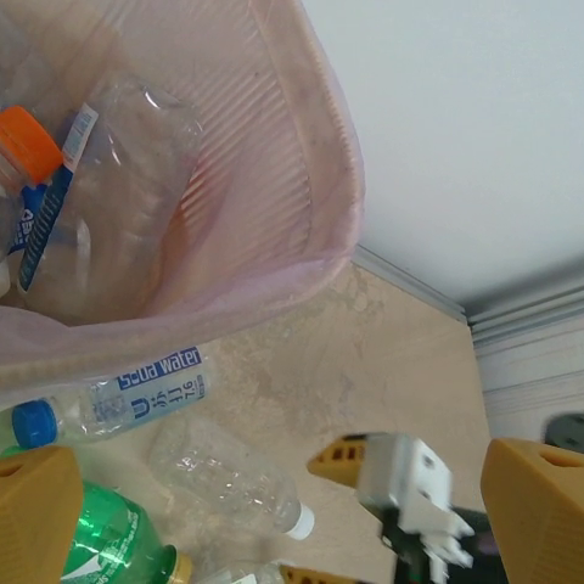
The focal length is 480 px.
<question>In the frame, are the jaws right or left of the orange-capped bottle near (16, 140)?
A: left
B: right</question>
<answer>B: right</answer>
<question>Toward which side of the frame must the orange-capped bottle near (16, 140) be moved to get to the bin near (315, 158)? Select left or right.
A: left
B: right</question>
<answer>B: right</answer>
<question>Retreating from the bin near (315, 158): gripper down or up in the image?
A: down
B: up</question>
<answer>A: down</answer>
